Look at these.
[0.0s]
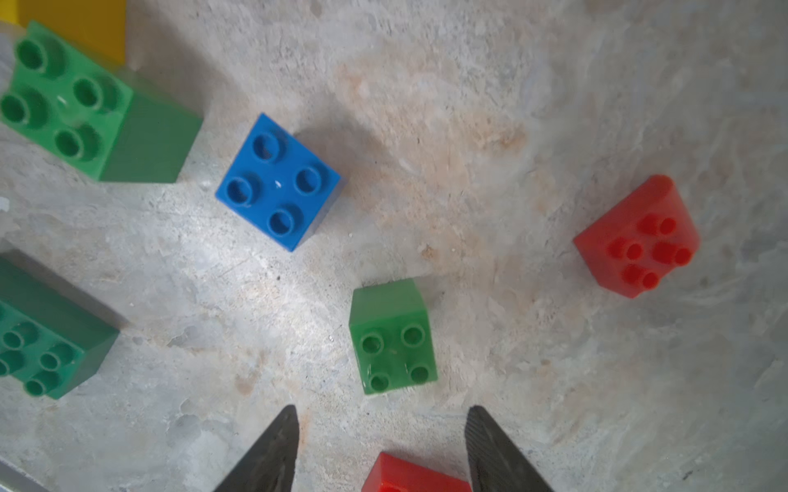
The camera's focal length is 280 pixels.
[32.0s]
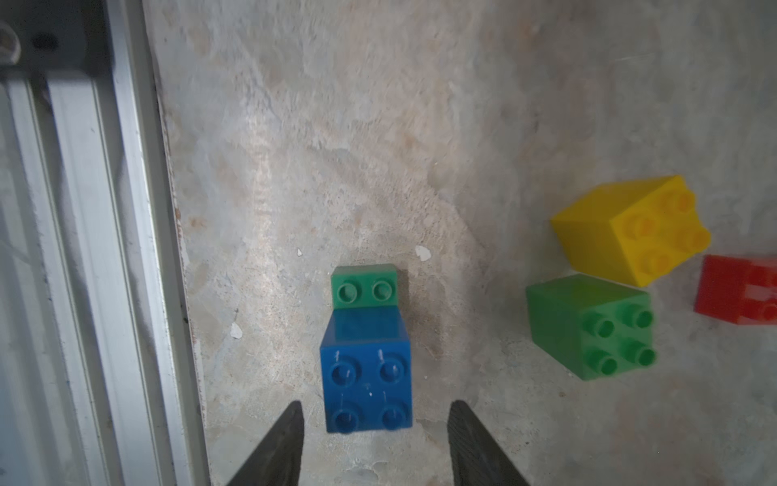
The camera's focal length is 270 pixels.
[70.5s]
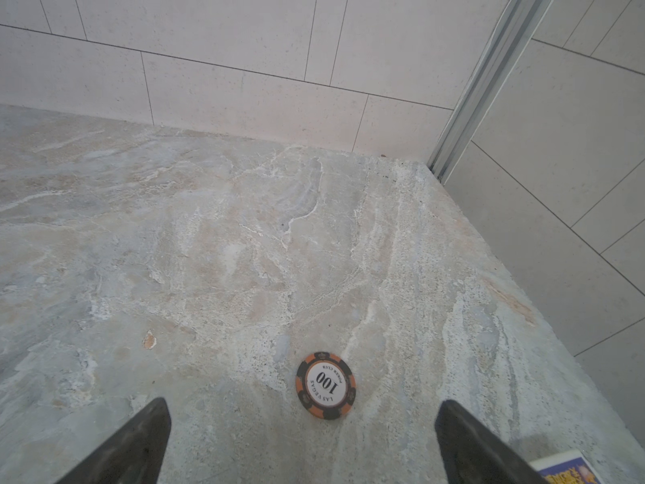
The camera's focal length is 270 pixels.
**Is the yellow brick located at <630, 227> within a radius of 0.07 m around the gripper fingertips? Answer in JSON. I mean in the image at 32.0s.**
{"value": false}

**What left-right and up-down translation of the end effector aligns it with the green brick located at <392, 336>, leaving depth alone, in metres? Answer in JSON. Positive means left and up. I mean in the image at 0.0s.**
{"left_m": -0.002, "up_m": 0.011}

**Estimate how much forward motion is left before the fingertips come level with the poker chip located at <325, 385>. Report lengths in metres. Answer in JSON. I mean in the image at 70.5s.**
{"value_m": 0.061}

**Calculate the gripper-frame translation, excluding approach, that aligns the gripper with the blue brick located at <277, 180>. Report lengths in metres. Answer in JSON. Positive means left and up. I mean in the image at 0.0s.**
{"left_m": 0.037, "up_m": 0.067}

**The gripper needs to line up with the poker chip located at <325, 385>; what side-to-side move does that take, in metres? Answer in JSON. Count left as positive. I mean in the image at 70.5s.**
{"left_m": -0.013}

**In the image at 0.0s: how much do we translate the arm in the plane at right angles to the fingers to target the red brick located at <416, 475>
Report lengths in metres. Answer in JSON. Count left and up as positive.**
{"left_m": -0.019, "up_m": -0.095}

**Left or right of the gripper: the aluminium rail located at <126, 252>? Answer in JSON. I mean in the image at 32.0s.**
{"value": "left"}

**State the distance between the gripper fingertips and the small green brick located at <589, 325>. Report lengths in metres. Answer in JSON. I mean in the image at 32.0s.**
{"value_m": 0.094}

